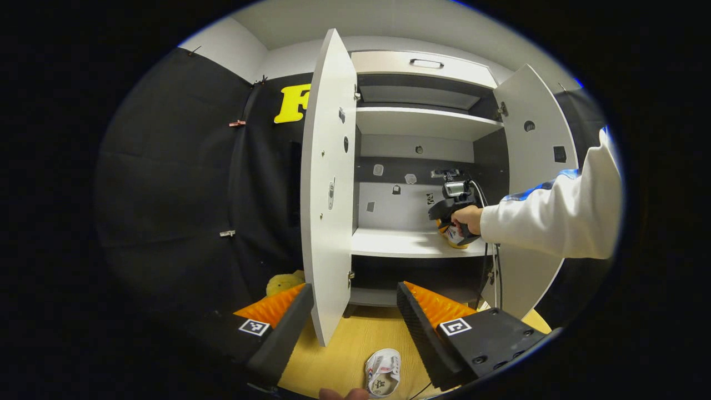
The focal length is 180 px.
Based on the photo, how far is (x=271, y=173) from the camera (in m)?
0.88

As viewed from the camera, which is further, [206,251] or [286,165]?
[286,165]

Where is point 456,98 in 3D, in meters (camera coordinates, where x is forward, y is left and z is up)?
(0.489, -0.392, 0.453)

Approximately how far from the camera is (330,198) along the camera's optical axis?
0.30 meters

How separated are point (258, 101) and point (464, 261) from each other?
1.55 m

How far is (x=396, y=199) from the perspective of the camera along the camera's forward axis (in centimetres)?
70.5

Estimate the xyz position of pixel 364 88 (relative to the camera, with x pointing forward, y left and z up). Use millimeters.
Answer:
(529, -36, 470)

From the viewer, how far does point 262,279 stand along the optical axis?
0.88 meters

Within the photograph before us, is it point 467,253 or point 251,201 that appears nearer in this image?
point 467,253

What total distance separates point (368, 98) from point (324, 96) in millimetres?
488

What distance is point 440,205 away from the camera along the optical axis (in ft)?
1.35

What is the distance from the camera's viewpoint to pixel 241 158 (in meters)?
0.83

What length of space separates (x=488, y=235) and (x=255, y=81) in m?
1.55

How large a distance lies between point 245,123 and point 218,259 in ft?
2.97

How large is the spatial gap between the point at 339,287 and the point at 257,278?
2.663ft

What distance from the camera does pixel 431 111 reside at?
0.41 m

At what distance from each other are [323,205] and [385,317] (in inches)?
22.01

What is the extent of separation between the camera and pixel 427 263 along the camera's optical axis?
70.2cm

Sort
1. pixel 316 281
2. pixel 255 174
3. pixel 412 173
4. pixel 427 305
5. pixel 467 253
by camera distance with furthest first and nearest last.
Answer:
1. pixel 255 174
2. pixel 412 173
3. pixel 467 253
4. pixel 316 281
5. pixel 427 305

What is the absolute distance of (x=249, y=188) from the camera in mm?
863

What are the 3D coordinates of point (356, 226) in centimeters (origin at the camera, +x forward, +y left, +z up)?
(66.0, -0.5, -10.8)

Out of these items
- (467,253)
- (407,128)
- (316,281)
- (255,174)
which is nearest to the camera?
(316,281)

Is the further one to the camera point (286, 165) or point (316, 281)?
point (286, 165)
